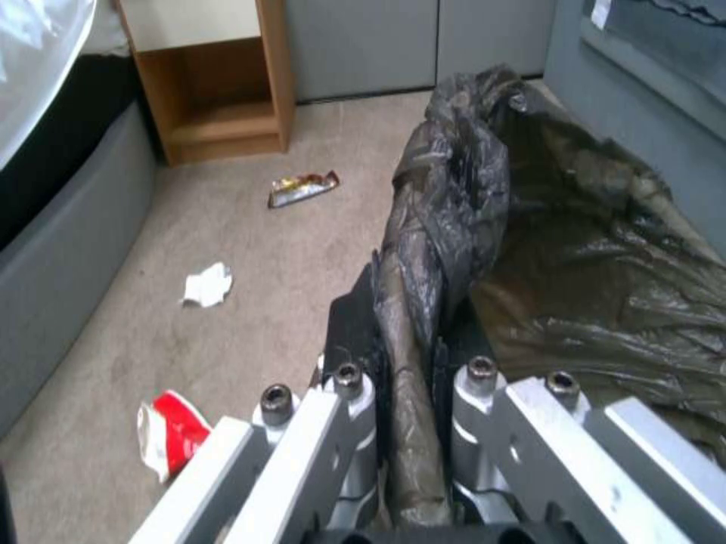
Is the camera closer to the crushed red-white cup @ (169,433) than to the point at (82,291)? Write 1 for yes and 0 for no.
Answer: 1
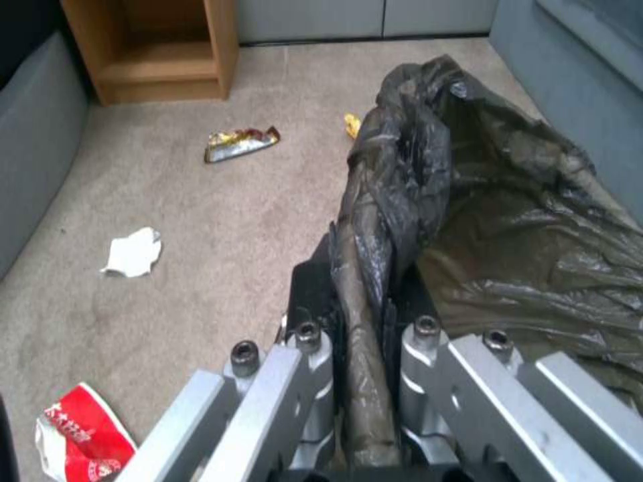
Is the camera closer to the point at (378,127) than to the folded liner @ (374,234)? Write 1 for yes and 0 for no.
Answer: 0
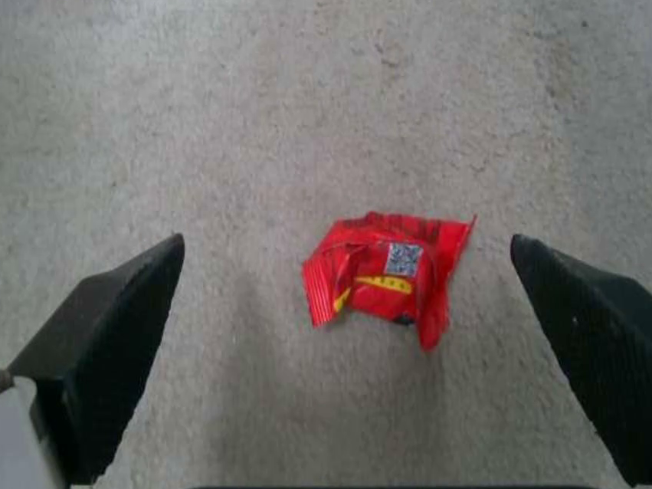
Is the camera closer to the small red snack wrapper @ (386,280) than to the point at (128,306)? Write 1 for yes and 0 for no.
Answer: 0
